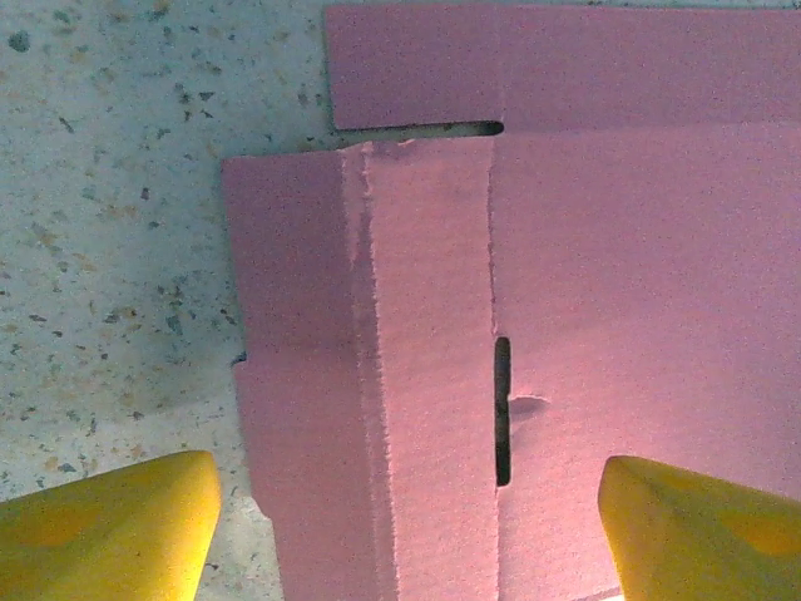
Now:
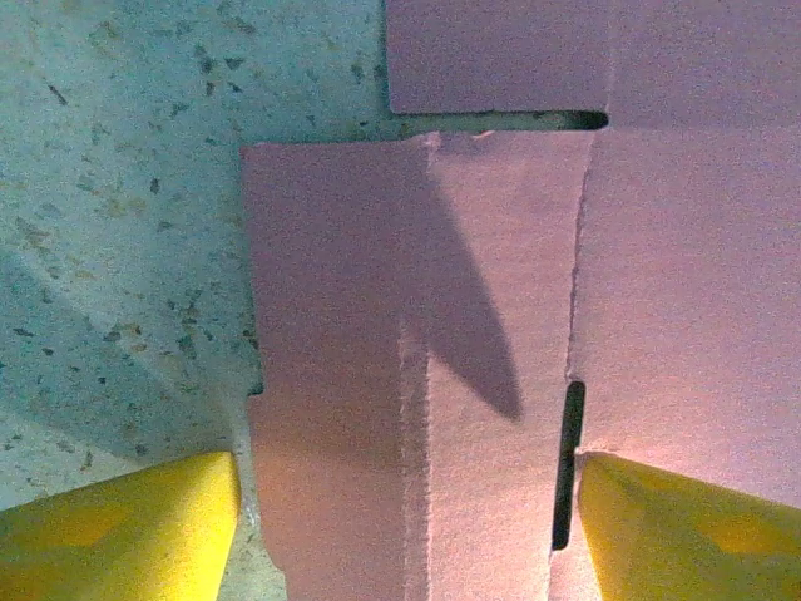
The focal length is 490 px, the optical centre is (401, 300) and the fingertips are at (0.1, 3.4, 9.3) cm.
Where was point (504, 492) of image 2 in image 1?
[450, 433]
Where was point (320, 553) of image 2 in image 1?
[300, 498]
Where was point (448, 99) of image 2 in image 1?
[377, 116]
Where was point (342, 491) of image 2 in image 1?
[315, 441]
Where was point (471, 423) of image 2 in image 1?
[417, 374]
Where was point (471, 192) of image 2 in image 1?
[401, 186]
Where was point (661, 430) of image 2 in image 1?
[578, 377]
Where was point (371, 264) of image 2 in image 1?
[327, 247]
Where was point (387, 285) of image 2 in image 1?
[341, 263]
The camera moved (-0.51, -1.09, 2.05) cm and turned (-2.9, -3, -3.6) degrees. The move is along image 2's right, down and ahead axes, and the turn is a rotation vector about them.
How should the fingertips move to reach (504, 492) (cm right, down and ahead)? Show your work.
In image 1: (450, 433)
Lens distortion: small
With the camera's turn undone = (450, 433) rotated by (2.9, 3, 3.6) degrees = (468, 411)
Disparity in y = 411 − 492 = -81 px
Pixels from centre = 411 − 300 = 111 px
Depth = (focal length × move down − pixels from centre × move ahead) / disparity = (490 × (-1.09) − 111 × 2.05) / (-81) = (-534.1 − 227.55) / (-81) = -761.65 / (-81) = 9.4 cm
Right of the camera = (x − centre x) × depth / focal length = (504 − 401) × 9.4 / 490 = 2.0 cm
Down from the camera = (y − centre y) × depth / focal length = (492 − 300) × 9.4 / 490 = 3.7 cm
From the fingertips = (right, down, depth) − fingertips = (2.0, 3.7, 9.4) − (0.1, 3.4, 9.3) = (1.9, 0.3, 0.1) cm
Is that point where the fingertips would close? yes
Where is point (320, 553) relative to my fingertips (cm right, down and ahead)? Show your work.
In image 1: (300, 498)
Lens distortion: small
With the camera's turn undone = (300, 498) rotated by (2.9, 3, 3.6) degrees = (317, 462)
Disparity in y = 462 − 553 = -91 px
Pixels from centre = 462 − 300 = 162 px
Depth = (focal length × move down − pixels from centre × move ahead) / disparity = (490 × (-1.09) − 162 × 2.05) / (-91) = (-534.1 − 332.1) / (-91) = -866.2 / (-91) = 9.5 cm
Right of the camera = (x − centre x) × depth / focal length = (320 − 401) × 9.5 / 490 = -1.6 cm
Down from the camera = (y − centre y) × depth / focal length = (553 − 300) × 9.5 / 490 = 4.9 cm
From the fingertips = (right, down, depth) − fingertips = (-1.6, 4.9, 9.5) − (0.1, 3.4, 9.3) = (-1.7, 1.5, 0.2) cm
Is that point where the fingertips would close? maybe
